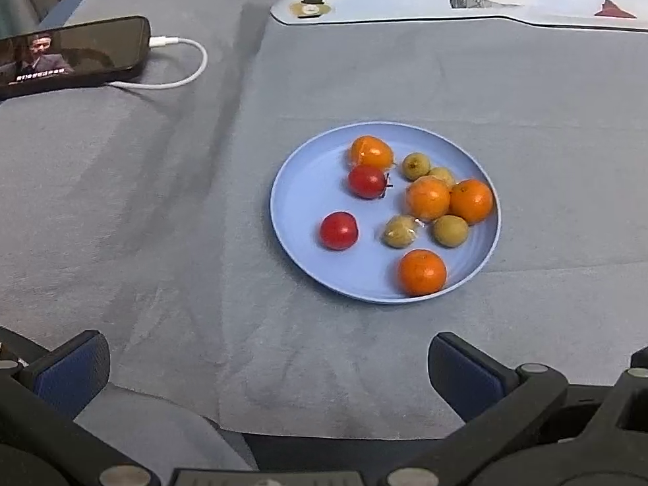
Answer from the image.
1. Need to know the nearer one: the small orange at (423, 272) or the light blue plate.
I'd say the small orange.
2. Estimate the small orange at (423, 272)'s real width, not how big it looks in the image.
0.036 meters, roughly.
